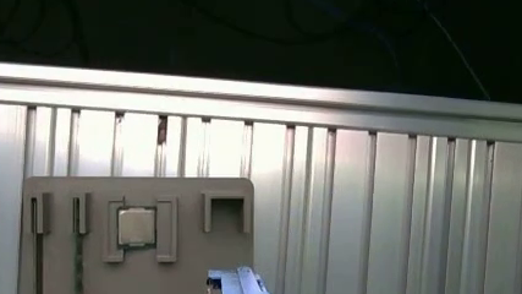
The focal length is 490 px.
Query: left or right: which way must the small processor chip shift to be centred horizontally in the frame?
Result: Right
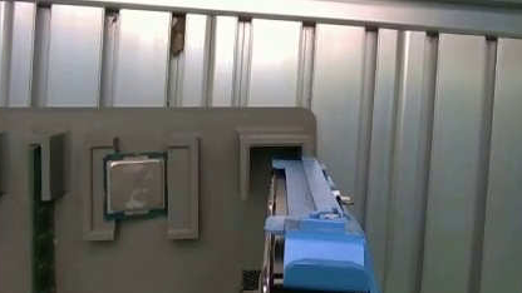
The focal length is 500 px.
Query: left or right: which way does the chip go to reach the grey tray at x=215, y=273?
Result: Right
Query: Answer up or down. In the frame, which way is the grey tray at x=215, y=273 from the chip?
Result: Down
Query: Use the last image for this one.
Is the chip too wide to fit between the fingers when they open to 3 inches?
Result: No
